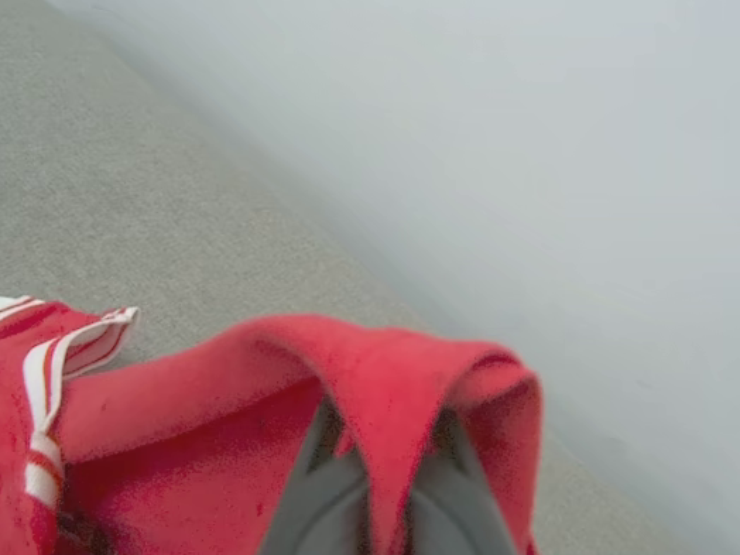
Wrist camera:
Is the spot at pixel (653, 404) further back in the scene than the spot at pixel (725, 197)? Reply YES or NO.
YES.
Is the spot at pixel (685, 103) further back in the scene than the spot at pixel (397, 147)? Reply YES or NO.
NO.
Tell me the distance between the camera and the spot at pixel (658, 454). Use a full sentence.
The spot at pixel (658, 454) appears at a camera distance of 0.551 meters.
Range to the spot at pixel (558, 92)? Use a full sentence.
The camera is separated from the spot at pixel (558, 92) by 0.499 meters.
